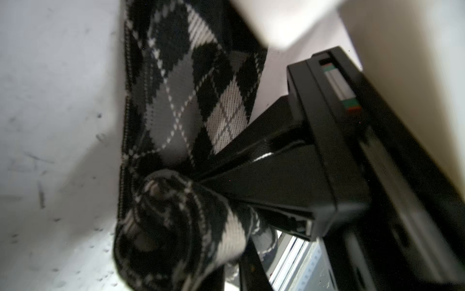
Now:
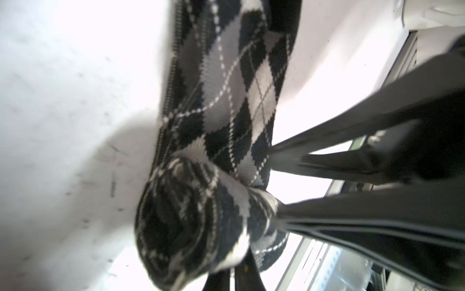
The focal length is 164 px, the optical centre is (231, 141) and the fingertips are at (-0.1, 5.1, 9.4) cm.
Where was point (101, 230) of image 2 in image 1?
[35, 242]
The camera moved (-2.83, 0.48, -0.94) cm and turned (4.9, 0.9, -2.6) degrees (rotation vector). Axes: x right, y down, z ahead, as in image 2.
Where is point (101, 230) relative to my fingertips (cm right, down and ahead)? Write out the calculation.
Match in image 1: (35, 242)
Lens distortion: small
Without the rotation = (35, 242) rotated by (-4.9, -0.9, 2.6) degrees = (12, 255)
Parallax in x = 12 − 101 = -89 px
Pixels from centre = 12 − 231 = -219 px
Depth = (focal length × move right − pixels from centre × move ahead) / parallax = (164 × (-2.83) − (-219) × (-0.94)) / (-89) = (-464.12 − 205.86) / (-89) = -669.98 / (-89) = 7.5 cm
Right of the camera ≈ -6.0 cm
Down from the camera ≈ 3.8 cm
Offset = (right, down, depth) − fingertips = (-6.0, 3.8, 7.5) − (-0.1, 5.1, 9.4) = (-5.9, -1.3, -1.9) cm
Is that point where the fingertips would close? no
